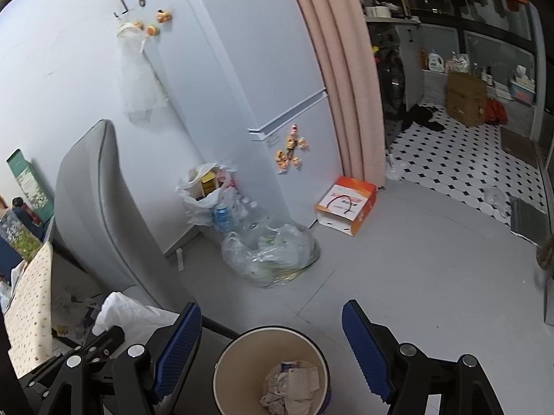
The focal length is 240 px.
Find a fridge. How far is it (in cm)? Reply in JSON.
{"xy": [235, 61], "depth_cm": 54.3}
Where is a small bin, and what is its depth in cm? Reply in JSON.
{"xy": [243, 366], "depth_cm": 51.5}
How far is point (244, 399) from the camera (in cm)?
49.4
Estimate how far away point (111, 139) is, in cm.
32.4
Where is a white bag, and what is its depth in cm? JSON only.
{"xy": [198, 211], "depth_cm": 100.9}
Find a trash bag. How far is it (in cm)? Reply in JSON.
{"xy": [267, 256], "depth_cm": 91.0}
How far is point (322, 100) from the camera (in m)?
0.874
